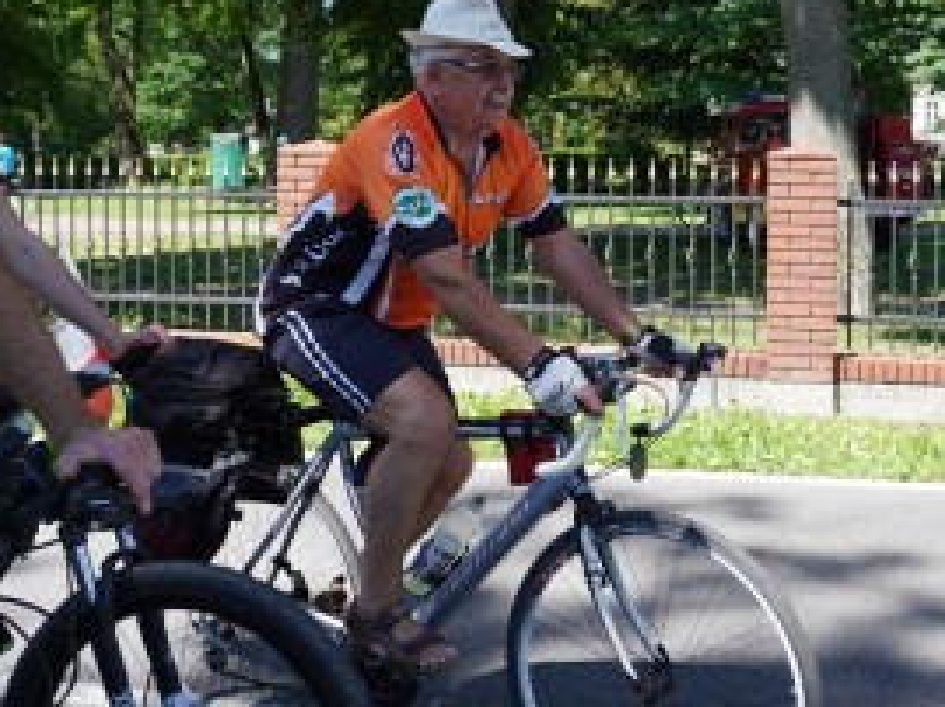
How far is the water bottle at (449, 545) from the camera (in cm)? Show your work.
Edges: (485, 496), (406, 589)
Real size ≈ 31.1 cm
Size in the image = √((485 − 406)² + (589 − 496)²) = 122 px
Focal length ≈ 1750 px
Distance from the camera = focal length × real size / size in the image = 1750 × 31.1 / 122 = 446.1 cm
